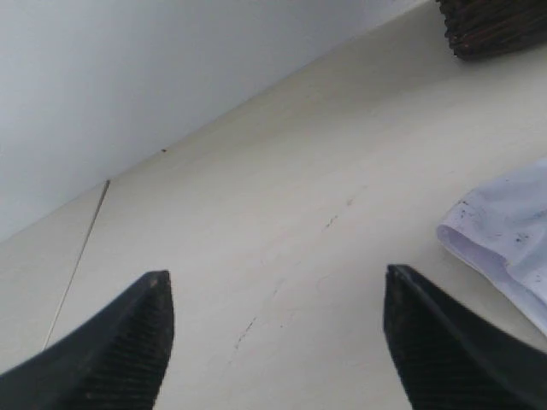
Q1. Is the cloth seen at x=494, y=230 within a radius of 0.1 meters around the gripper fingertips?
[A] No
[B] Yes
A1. [A]

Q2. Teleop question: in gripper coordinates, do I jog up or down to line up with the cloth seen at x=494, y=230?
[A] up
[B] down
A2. [B]

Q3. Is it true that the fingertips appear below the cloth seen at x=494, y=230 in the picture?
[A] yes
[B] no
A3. [A]

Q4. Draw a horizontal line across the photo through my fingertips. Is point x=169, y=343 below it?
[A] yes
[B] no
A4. [A]

